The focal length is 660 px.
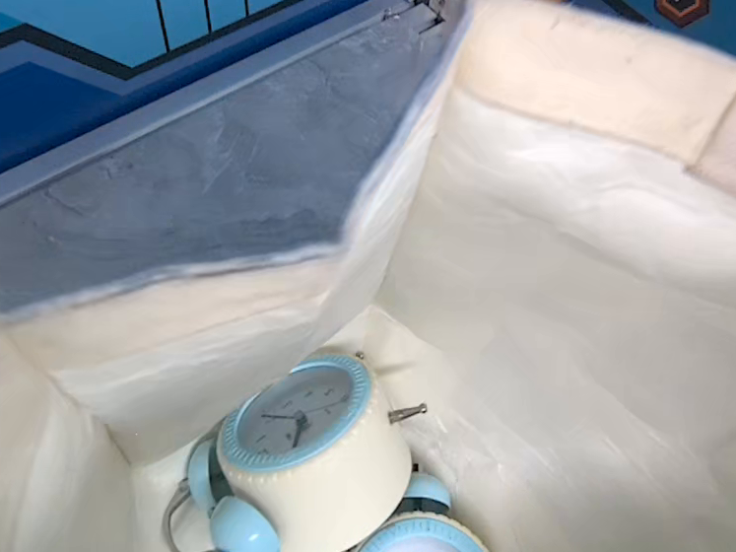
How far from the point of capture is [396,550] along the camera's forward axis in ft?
1.040

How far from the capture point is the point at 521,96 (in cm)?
17.2

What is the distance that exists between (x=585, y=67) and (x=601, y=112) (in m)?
0.013

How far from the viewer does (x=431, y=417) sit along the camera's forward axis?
0.365m

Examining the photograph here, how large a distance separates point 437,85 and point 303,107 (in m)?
0.369

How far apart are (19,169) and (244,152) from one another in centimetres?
15.5

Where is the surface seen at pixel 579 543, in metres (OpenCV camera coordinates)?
(0.106, 0.125, 0.326)

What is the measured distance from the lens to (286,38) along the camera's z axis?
58.8 centimetres

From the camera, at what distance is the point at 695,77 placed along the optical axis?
165 mm

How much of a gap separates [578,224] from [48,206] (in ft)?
1.231

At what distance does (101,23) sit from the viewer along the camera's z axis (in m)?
0.466

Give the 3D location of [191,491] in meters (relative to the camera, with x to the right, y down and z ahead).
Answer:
(-0.086, 0.098, 0.328)

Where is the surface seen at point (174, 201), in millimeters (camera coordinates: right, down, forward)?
(-134, -49, 467)

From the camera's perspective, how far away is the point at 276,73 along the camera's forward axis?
53.8 centimetres

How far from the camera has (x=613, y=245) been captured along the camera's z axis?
0.214 meters

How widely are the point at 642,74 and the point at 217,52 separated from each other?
0.446 m

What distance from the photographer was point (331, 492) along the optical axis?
298mm
